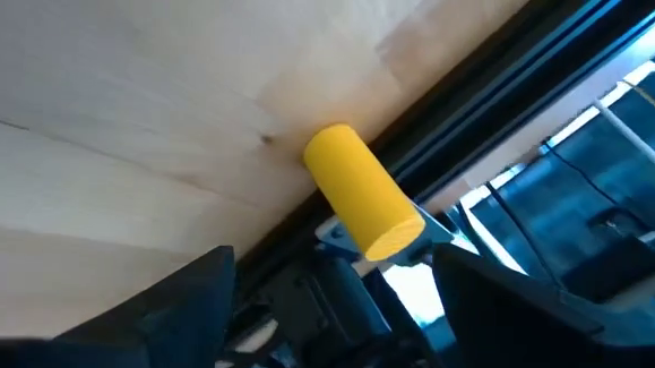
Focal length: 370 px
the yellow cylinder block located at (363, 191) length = 0.07 metres
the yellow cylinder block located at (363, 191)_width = 0.03 metres
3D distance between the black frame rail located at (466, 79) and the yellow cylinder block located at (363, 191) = 0.09 metres
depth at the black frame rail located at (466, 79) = 0.19 metres
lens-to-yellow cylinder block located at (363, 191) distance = 0.17 metres
